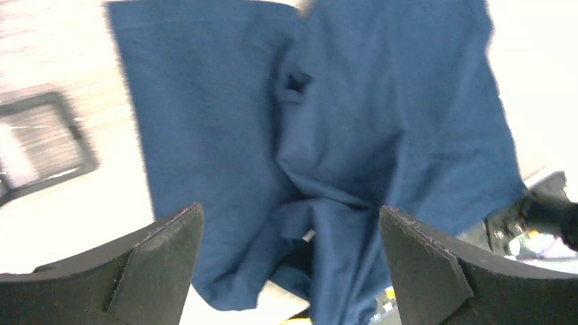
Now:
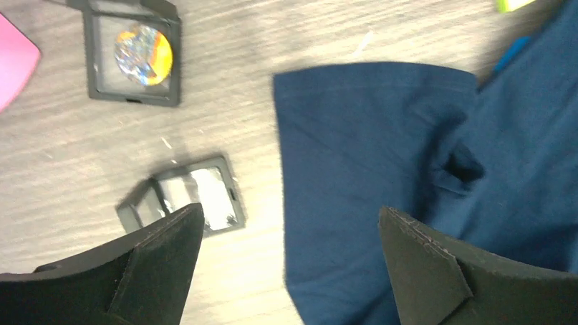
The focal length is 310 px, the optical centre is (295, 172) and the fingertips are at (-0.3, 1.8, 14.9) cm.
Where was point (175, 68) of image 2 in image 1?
out of view
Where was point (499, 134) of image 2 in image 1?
[329, 62]
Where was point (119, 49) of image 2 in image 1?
out of view
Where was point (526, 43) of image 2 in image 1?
out of view
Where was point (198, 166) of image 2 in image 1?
[28, 105]
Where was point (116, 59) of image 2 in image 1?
out of view
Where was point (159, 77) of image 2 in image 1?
out of view
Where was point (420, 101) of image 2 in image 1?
[256, 33]
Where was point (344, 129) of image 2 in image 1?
[189, 60]
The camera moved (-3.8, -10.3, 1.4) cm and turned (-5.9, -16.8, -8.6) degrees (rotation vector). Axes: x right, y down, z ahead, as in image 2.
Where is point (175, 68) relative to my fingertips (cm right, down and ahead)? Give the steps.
Match in image 1: out of view, so can't triangulate
Depth by eye ~ 24.5 cm
Right of the camera = (x - centre x) * depth / focal length = (175 - 295) * 24.5 / 310 = -9.5 cm
Down from the camera = (y - centre y) * depth / focal length = (68 - 172) * 24.5 / 310 = -8.2 cm
From the fingertips = (right, down, depth) - fingertips = (-9.5, -8.2, 24.5) - (-0.3, 1.8, 14.9) = (-9.2, -10.0, 9.6) cm
Between the fingers? no
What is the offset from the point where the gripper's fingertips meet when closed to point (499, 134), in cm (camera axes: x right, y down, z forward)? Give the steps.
Match in image 1: (329, 62)
Lens distortion: small
With the camera's turn undone = (329, 62) rotated by (5.9, 16.8, 8.6) degrees = (452, 27)
Shift in y = 27 - 134 = -107 px
Pixels from centre = 27 - 172 = -145 px
Depth = (focal length * move down - pixels from centre * move ahead) / shift = (310 * (-10.3) - (-145) * 1.4) / (-107) = (-3193 - (-203)) / (-107) = -2990 / (-107) = 27.9 cm
Right of the camera ~ 18.5 cm
Down from the camera ~ -3.5 cm
From the fingertips = (right, down, depth) - fingertips = (18.5, -3.5, 27.9) - (-0.3, 1.8, 14.9) = (18.8, -5.3, 13.0) cm
Between the fingers? no
